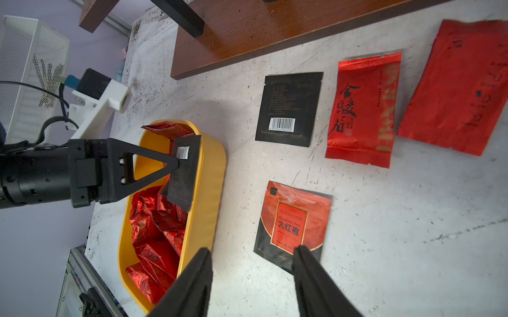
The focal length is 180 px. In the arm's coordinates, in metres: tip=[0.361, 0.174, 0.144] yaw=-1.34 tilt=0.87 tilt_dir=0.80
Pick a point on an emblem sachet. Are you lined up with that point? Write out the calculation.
Emblem sachet: at (294, 222)
Where the gripper would land if lowered straight down: (312, 228)
Offset right in the picture ≈ -0.019 m
Offset up in the picture ≈ 0.005 m
Picture right, in the arm's axes = (cos(yaw), sin(yaw)) = (cos(-1.34), sin(-1.34)) = (0.229, -0.973)
Picture up, in the arm's axes = (-sin(yaw), cos(yaw)) = (0.973, 0.229)
Move = offset right × picture right + offset up × picture up = -0.019 × (0.229, -0.973) + 0.005 × (0.973, 0.229) = (0.001, 0.020) m
New position = tip + move = (0.361, 0.174) + (0.001, 0.020) = (0.362, 0.194) m
Length of the move = √(0.001² + 0.020²) = 0.02002 m
Lined up (within 0.02 m)? 0.02002 ≥ 0.02, so no
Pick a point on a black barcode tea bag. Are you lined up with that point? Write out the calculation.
Black barcode tea bag: at (184, 169)
Where the gripper would land if lowered straight down: (312, 228)
Offset right in the picture ≈ -0.143 m
Offset up in the picture ≈ 0.063 m
Picture right, in the arm's axes = (cos(yaw), sin(yaw)) = (cos(-1.34), sin(-1.34)) = (0.229, -0.973)
Picture up, in the arm's axes = (-sin(yaw), cos(yaw)) = (0.973, 0.229)
Move = offset right × picture right + offset up × picture up = -0.143 × (0.229, -0.973) + 0.063 × (0.973, 0.229) = (0.029, 0.154) m
New position = tip + move = (0.361, 0.174) + (0.029, 0.154) = (0.390, 0.328) m
Length of the move = √(0.029² + 0.154²) = 0.157 m
Lined up (within 0.02 m)? 0.157 ≥ 0.02, so no
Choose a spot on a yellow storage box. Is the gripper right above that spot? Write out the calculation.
Yellow storage box: at (209, 192)
Where the gripper would land if lowered straight down: (312, 228)
Offset right in the picture ≈ -0.124 m
Offset up in the picture ≈ 0.037 m
Picture right, in the arm's axes = (cos(yaw), sin(yaw)) = (cos(-1.34), sin(-1.34)) = (0.229, -0.973)
Picture up, in the arm's axes = (-sin(yaw), cos(yaw)) = (0.973, 0.229)
Move = offset right × picture right + offset up × picture up = -0.124 × (0.229, -0.973) + 0.037 × (0.973, 0.229) = (0.008, 0.129) m
New position = tip + move = (0.361, 0.174) + (0.008, 0.129) = (0.369, 0.303) m
Length of the move = √(0.008² + 0.129²) = 0.129 m
Lined up (within 0.02 m)? 0.129 ≥ 0.02, so no
